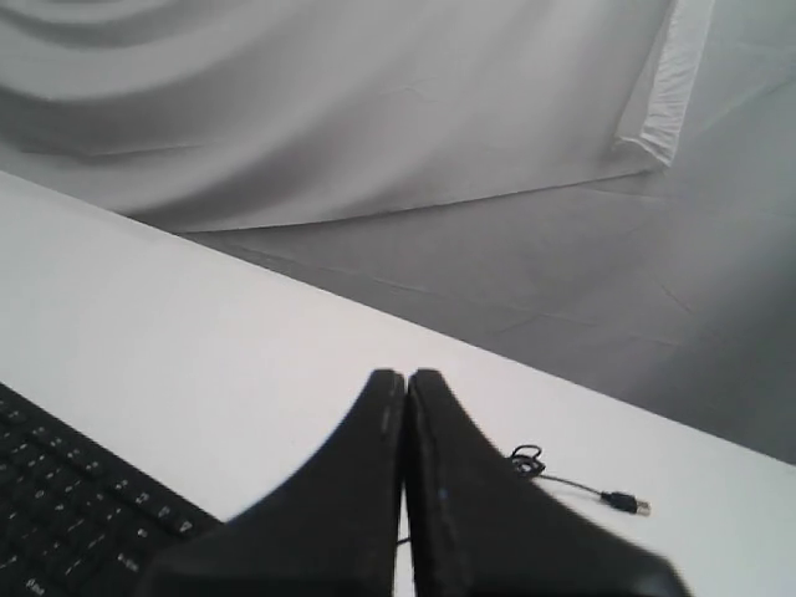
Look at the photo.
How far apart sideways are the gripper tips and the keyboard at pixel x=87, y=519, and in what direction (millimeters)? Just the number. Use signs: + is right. -186
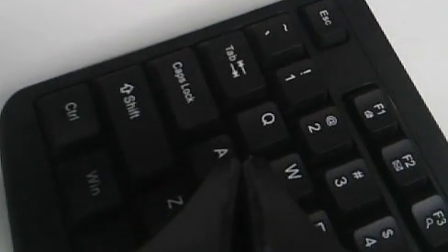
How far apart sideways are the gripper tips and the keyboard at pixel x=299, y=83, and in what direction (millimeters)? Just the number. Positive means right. +21
